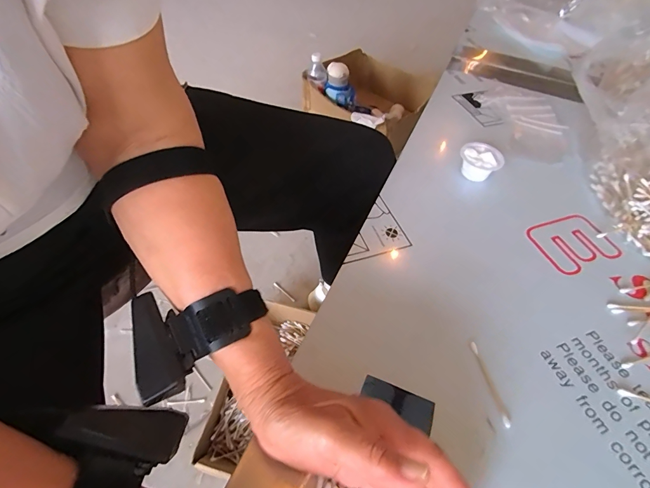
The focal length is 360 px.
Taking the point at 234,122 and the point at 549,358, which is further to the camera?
the point at 234,122

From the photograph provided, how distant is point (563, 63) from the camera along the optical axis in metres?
0.702

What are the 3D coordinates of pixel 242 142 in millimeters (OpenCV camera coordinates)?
(-107, -131, 461)

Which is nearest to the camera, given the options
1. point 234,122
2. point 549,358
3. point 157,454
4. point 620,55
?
point 157,454

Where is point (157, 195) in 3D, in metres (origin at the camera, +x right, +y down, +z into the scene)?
(-0.112, -0.032, 0.240)

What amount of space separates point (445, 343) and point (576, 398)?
0.371ft

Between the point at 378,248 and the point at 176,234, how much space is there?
22.2 centimetres

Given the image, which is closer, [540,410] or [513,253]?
[540,410]

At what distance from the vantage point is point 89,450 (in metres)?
0.220

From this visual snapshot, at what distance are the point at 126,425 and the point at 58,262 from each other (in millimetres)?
190

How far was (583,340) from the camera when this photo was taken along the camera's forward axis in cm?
33.7

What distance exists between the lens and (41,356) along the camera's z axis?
0.940ft

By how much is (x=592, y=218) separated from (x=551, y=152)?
0.415ft

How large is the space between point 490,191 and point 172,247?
0.396 m

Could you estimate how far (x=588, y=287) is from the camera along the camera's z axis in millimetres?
373

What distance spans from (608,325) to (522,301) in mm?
77

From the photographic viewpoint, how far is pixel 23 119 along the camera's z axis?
0.547 ft

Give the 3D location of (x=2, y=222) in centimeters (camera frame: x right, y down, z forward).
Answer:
(-16.4, -1.1, 18.2)

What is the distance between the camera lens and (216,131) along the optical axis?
0.451 metres

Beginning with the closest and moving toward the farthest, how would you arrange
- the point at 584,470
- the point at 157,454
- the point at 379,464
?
the point at 379,464 → the point at 157,454 → the point at 584,470

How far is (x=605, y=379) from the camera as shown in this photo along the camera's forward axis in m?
0.315

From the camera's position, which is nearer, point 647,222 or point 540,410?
point 540,410

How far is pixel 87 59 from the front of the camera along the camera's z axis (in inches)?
7.39
